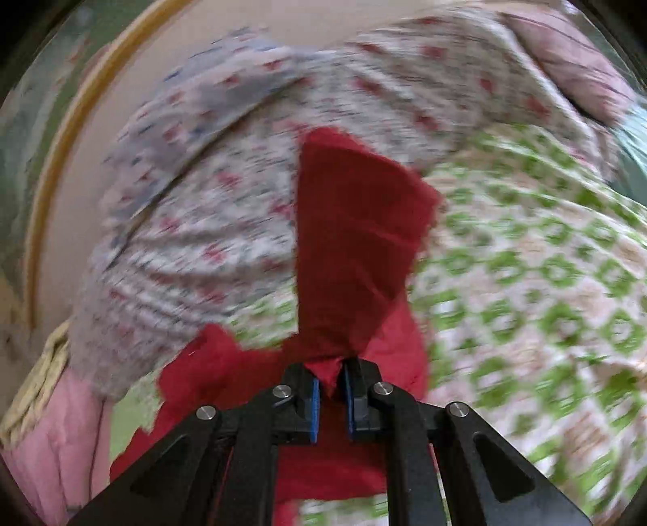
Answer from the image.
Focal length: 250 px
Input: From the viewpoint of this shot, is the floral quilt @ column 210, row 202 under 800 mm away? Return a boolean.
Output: True
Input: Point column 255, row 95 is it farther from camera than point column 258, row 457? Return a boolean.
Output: True
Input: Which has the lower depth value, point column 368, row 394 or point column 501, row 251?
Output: Point column 368, row 394.
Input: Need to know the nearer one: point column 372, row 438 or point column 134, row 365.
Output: Point column 372, row 438.
